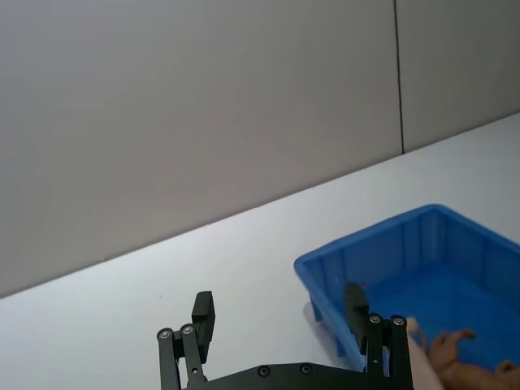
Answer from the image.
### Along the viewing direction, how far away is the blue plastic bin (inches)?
14.0 in

